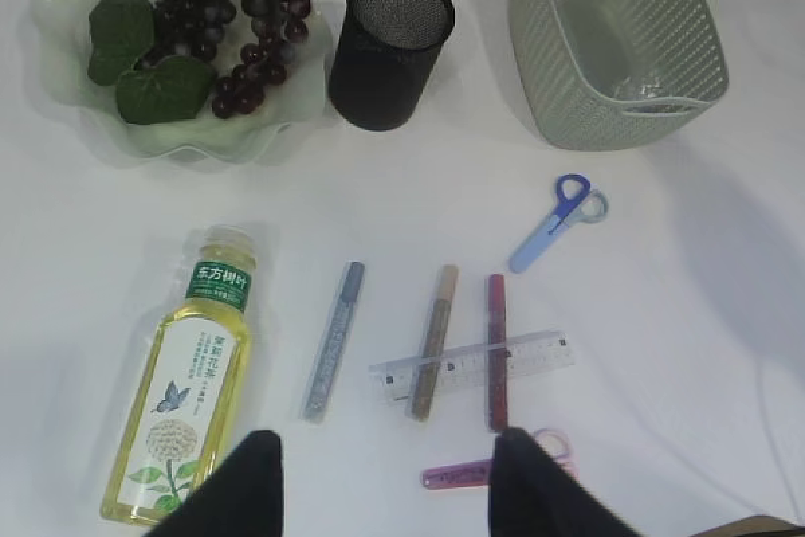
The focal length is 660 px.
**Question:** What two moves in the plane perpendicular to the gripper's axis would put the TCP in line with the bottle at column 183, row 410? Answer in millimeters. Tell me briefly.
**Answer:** You'd move 121 mm to the left and 134 mm down.

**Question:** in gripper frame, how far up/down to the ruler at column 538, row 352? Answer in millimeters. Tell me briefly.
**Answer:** Shift 157 mm down.

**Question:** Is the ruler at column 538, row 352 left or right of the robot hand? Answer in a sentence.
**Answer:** From the hand's current position, the ruler at column 538, row 352 is to the right.

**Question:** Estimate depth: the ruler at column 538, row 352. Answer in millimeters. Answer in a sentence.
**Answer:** In this image, the depth of the ruler at column 538, row 352 is roughly 532 mm.

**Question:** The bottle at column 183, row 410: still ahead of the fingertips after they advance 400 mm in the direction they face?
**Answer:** no

